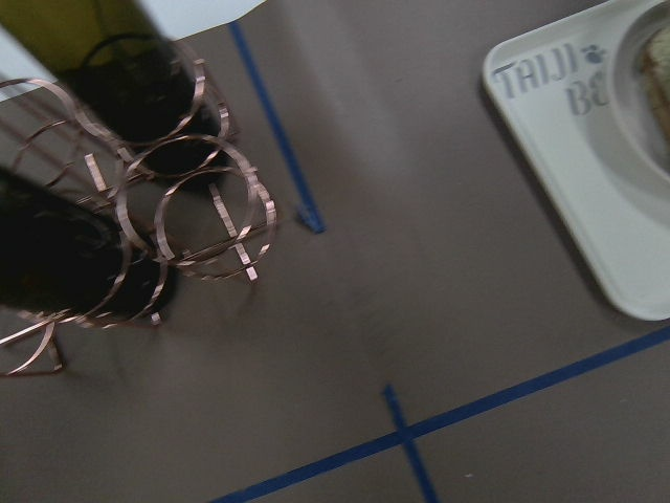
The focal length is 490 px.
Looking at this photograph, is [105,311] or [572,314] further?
[572,314]

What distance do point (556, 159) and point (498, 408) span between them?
213mm

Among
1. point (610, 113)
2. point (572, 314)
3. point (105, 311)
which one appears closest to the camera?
point (105, 311)

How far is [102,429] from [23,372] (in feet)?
0.275

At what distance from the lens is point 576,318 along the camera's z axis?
0.393 metres

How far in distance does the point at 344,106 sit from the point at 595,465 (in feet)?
1.171

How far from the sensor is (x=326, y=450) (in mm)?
387

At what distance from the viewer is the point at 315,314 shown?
15.91 inches

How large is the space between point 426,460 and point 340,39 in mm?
369

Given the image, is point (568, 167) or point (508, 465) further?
point (568, 167)

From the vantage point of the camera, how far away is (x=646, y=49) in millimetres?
416

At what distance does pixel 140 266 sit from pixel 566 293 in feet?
1.124

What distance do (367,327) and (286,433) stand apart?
0.107 metres

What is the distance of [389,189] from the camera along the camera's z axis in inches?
16.48

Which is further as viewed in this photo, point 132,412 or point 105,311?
point 132,412

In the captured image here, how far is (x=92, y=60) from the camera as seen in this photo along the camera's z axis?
303 millimetres

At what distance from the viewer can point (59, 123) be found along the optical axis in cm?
43.8

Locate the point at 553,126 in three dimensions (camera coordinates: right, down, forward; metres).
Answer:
(0.189, -0.111, 0.422)

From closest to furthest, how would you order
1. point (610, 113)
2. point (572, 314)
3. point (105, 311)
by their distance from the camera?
point (105, 311) < point (572, 314) < point (610, 113)

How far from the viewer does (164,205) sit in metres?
0.419

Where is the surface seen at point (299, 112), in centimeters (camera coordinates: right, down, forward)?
(-3.2, -12.6, 43.4)

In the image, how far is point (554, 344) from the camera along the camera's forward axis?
391 millimetres

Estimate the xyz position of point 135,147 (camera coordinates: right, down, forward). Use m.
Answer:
(-0.157, -0.084, 0.382)
